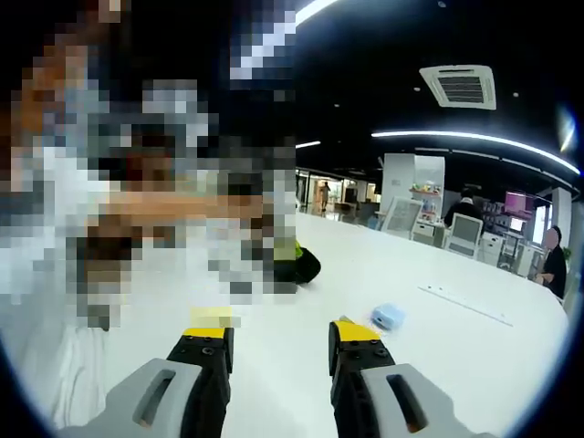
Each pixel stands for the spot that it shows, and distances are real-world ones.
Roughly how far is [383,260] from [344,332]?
534 mm

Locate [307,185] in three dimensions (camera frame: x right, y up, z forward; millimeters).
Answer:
(568, 1119, 4720)

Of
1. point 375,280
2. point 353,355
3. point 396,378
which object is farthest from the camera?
point 375,280

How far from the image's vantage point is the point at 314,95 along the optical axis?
2547mm

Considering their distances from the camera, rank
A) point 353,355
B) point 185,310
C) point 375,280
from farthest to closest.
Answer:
point 375,280, point 185,310, point 353,355

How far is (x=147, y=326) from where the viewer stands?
0.614 feet

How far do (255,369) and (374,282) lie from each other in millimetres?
331

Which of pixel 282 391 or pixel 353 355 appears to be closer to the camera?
pixel 353 355

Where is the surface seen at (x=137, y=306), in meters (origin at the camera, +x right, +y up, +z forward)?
(-0.230, -0.119, 0.219)

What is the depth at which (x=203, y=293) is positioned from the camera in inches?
11.79

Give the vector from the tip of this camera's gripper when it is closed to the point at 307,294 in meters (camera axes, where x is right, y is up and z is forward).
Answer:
(0.030, -0.061, 0.208)

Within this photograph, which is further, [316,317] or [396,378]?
[316,317]

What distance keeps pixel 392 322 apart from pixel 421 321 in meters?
0.08

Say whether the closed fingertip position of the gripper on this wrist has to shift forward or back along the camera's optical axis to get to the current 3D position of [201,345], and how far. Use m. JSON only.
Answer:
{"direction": "back", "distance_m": 0.058}

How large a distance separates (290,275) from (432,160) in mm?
4172

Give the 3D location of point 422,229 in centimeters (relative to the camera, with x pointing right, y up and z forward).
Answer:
(197.9, 1.2, 223.5)

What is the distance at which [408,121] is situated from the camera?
261.4 cm

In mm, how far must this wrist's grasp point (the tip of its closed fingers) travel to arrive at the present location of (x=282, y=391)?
100

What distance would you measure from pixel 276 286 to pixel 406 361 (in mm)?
262

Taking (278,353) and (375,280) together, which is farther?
(375,280)

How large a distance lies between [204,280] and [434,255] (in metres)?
0.83

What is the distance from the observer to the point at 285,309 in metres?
0.28

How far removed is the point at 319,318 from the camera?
263mm

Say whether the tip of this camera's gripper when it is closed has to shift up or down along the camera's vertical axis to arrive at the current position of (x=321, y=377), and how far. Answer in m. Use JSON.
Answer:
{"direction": "down", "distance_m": 0.098}

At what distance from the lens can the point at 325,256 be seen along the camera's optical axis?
1.801 ft

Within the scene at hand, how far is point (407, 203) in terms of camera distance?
4.501 feet

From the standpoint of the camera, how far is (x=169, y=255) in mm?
435
